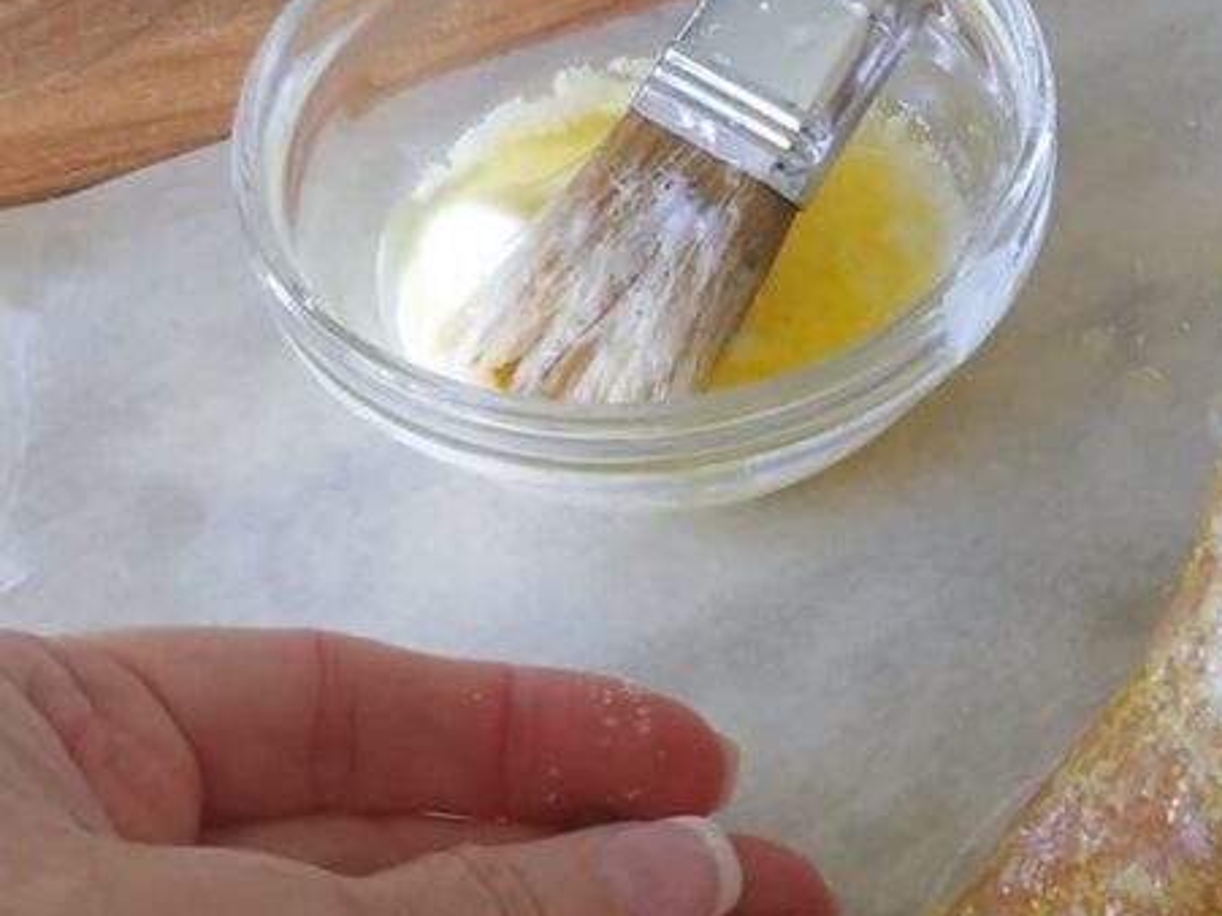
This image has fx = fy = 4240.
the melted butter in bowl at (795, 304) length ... 6.7 cm
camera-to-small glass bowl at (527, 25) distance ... 52.7 cm
